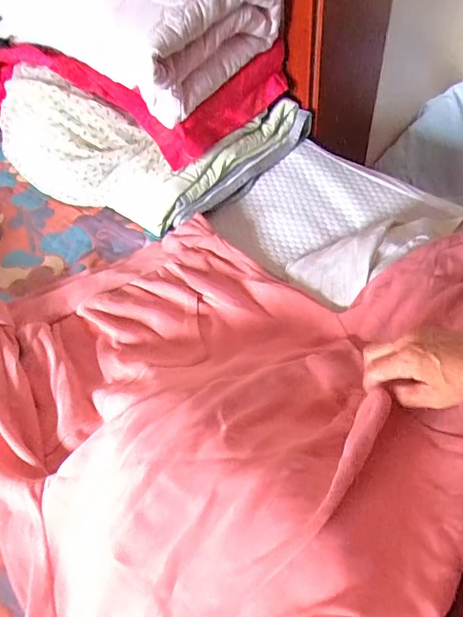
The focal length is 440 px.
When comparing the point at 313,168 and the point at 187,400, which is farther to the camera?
the point at 313,168

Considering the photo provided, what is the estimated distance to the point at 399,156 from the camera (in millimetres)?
1161

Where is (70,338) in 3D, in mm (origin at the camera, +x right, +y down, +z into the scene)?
(-235, 45, 647)

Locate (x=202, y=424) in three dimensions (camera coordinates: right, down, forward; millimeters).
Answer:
(-28, 115, 434)

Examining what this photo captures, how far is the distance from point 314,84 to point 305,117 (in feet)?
0.190

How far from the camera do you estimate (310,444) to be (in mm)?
427

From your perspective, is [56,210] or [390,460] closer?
[390,460]

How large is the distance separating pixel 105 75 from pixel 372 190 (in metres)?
0.474

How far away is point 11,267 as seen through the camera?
76.4 centimetres

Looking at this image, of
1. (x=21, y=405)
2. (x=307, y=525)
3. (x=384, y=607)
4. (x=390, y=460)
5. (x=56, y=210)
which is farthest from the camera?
(x=56, y=210)

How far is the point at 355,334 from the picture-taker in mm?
559

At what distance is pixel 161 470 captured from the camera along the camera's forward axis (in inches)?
16.07

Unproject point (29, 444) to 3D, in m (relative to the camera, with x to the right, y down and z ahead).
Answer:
(-0.248, 0.168, 0.540)

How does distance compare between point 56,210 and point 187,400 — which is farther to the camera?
point 56,210

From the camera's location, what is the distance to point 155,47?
58.2cm

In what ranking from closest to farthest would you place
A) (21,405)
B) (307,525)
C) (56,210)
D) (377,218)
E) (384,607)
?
(384,607) < (307,525) < (21,405) < (377,218) < (56,210)

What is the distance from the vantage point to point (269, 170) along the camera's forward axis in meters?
0.840

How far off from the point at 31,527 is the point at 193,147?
0.588 m

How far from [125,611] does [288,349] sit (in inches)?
13.31

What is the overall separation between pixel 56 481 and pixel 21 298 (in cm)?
32.8

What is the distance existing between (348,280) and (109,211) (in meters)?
0.444

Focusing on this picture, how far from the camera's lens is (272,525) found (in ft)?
1.188

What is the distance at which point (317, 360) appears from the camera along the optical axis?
527 mm
